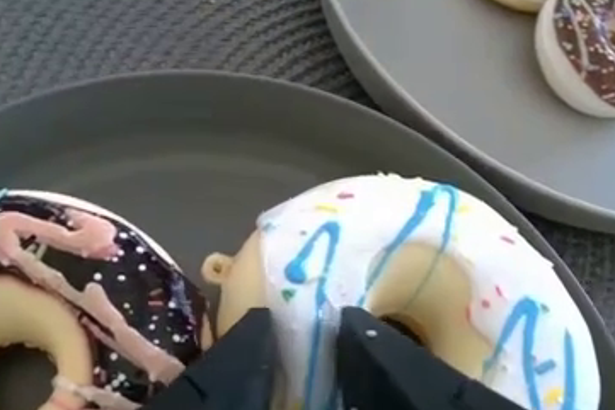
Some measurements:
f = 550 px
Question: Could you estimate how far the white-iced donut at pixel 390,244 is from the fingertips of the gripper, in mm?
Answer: 26

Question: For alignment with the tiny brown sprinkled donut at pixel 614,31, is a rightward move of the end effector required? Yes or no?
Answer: yes

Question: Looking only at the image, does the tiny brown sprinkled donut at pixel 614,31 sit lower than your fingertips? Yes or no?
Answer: no

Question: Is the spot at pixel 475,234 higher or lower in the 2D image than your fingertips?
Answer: higher

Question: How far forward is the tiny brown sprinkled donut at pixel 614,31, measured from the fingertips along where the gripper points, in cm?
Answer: 8.9

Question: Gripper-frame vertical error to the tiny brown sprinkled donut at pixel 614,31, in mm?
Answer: 58 up

